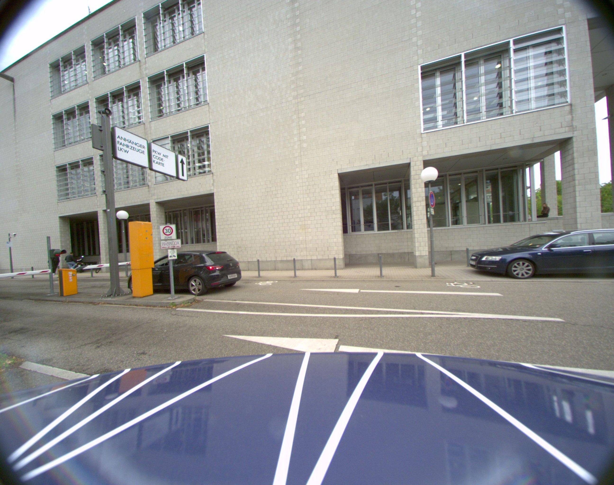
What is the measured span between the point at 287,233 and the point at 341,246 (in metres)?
2.96

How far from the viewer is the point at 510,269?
678 cm

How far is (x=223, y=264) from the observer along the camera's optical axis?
282 inches

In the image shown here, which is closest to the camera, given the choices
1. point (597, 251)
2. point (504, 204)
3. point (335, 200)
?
point (597, 251)

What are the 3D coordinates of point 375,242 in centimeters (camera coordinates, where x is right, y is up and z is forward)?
(390, 14, 1258)

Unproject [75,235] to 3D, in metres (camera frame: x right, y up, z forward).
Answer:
(-23.18, 0.92, 21.50)

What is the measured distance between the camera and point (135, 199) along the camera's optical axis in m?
15.0

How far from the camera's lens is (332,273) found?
1028 centimetres

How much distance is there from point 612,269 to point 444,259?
5.59 meters

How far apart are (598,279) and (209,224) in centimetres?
2199

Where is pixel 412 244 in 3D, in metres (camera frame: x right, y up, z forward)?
(5.77, -0.01, 11.94)

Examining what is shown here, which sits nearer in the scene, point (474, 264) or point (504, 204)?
point (474, 264)

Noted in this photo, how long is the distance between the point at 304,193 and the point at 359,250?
188 inches

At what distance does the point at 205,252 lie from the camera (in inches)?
649

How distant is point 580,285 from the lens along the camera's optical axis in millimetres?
6155

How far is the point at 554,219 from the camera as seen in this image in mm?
12228

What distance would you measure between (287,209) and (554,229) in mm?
15155

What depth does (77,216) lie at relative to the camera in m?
17.5

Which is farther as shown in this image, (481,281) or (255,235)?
(255,235)

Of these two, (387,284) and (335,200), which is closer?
(387,284)

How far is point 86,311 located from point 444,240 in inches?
577

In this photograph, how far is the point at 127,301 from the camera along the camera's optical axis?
6594mm

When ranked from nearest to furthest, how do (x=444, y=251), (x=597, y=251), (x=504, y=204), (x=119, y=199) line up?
1. (x=597, y=251)
2. (x=444, y=251)
3. (x=504, y=204)
4. (x=119, y=199)
